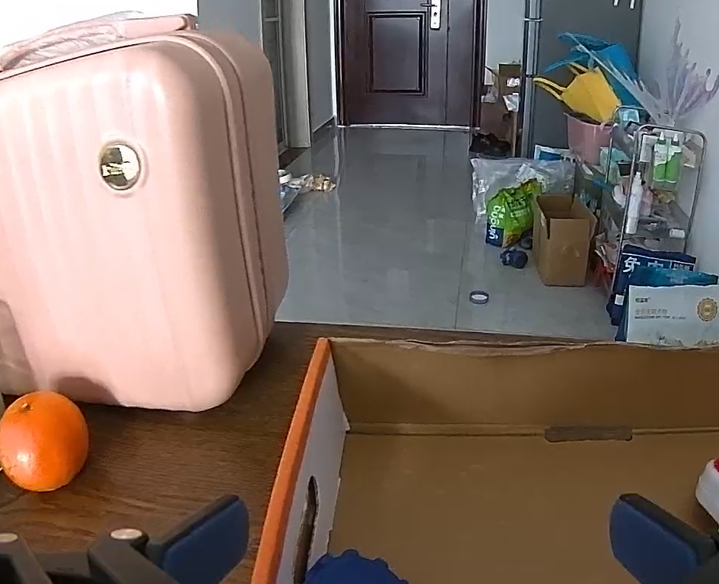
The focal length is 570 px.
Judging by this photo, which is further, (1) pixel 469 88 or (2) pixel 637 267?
(1) pixel 469 88

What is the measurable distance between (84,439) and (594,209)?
2106 mm

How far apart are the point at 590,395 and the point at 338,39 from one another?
175.77 inches

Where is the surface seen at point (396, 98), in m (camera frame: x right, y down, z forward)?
(0.267, -1.559, 4.399)

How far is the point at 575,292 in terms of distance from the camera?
2.028 metres

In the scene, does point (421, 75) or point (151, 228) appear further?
point (421, 75)

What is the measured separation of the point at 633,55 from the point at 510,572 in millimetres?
2775

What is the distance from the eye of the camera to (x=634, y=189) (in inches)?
66.69

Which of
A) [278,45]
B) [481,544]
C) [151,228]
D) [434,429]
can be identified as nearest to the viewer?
[481,544]

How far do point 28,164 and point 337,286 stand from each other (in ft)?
6.361

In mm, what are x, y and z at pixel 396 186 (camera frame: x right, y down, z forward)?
(199, -603, 3205)

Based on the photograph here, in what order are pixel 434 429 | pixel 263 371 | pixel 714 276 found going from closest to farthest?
pixel 434 429 → pixel 263 371 → pixel 714 276

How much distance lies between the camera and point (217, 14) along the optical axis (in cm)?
245.7

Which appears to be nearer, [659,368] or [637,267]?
[659,368]

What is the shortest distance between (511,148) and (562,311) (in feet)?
6.050

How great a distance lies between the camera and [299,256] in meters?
2.465

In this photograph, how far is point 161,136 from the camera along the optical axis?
0.267 meters

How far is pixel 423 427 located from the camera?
337mm

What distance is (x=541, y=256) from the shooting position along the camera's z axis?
6.997 ft

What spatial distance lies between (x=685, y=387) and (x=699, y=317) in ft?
4.298

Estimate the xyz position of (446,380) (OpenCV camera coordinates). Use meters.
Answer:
(0.049, 0.050, 0.321)

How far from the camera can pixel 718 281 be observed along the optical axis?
4.748 ft

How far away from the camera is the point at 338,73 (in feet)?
14.405
